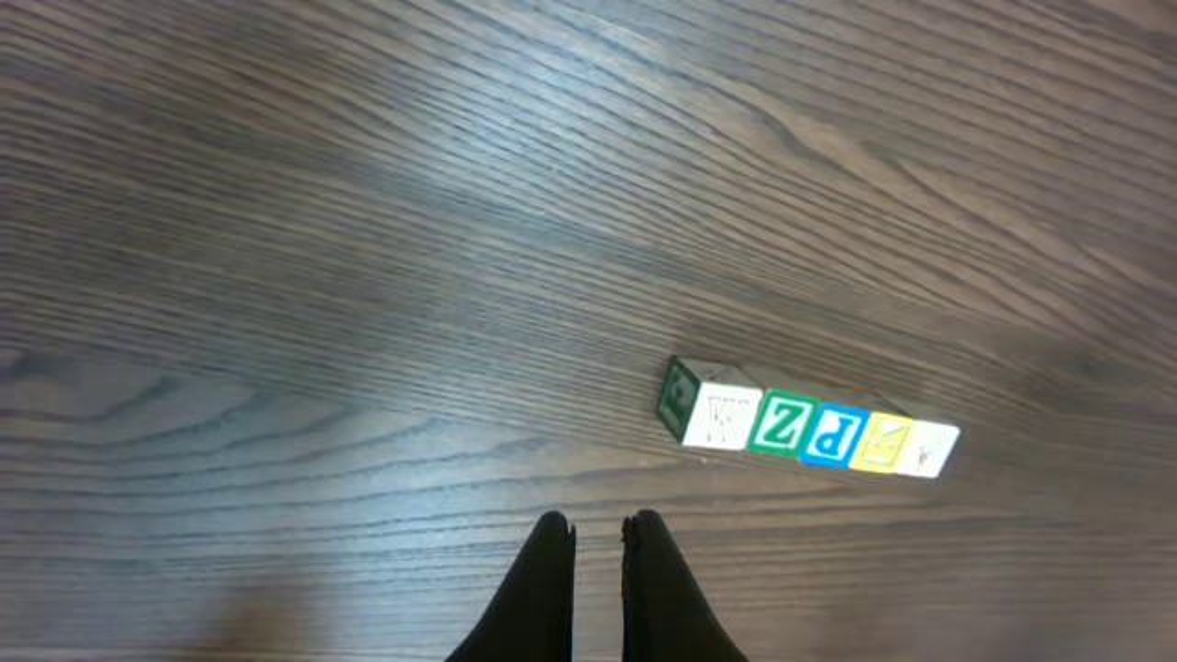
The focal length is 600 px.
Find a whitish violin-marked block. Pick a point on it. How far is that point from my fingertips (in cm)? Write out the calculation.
Where the fingertips would meet: at (585, 544), depth ~ 9.5 cm
Whitish violin-marked block: at (708, 401), depth ~ 24.4 cm
Ahead = object depth - fingertip depth = 24.4 - 9.5 = 14.9 cm
Right of the fingertips ~ 4.9 cm
Down from the fingertips ~ -0.5 cm
Distance = sqrt(ahead**2 + right**2 + down**2) = sqrt(14.9**2 + 4.9**2 + (-0.5)**2) = 15.7 cm
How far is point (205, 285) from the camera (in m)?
0.202
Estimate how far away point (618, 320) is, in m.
0.253
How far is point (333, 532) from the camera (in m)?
0.247
